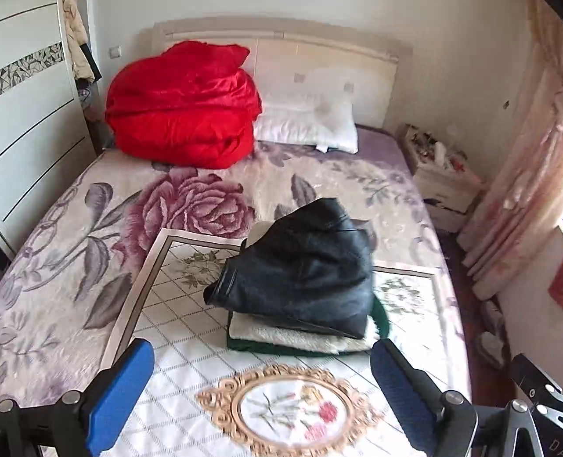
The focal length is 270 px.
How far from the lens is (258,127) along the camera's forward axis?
1.116 m

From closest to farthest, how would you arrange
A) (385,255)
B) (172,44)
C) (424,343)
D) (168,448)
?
1. (168,448)
2. (424,343)
3. (385,255)
4. (172,44)

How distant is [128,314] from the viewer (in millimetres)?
522

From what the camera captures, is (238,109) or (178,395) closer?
(178,395)

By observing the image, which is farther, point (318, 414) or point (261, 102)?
point (261, 102)

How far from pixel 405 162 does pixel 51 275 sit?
1.446 metres

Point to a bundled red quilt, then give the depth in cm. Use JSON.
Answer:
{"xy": [183, 105], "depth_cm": 80.4}

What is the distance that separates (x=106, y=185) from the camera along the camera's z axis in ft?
2.765

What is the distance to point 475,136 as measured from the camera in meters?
1.300

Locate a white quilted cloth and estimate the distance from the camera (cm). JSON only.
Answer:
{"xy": [187, 437], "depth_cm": 35.3}

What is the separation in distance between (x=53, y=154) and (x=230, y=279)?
1497 mm

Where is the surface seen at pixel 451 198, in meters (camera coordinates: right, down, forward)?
(0.959, -0.196, 1.295)

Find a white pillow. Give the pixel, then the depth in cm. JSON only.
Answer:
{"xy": [306, 125], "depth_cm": 113.3}

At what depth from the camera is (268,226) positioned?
55.5 cm

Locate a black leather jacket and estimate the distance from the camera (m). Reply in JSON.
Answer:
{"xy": [302, 272], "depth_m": 0.437}

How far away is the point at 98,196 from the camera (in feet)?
2.625

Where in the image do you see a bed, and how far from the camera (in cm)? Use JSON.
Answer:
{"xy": [38, 272], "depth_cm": 54.9}

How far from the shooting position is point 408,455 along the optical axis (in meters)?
0.348

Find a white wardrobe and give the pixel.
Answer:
[9, 119]

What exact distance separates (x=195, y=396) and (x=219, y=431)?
8.5cm

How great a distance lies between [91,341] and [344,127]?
1.211m

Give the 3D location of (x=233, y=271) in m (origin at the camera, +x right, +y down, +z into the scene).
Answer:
(-0.073, 0.066, 0.400)

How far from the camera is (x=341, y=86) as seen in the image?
121.2 cm
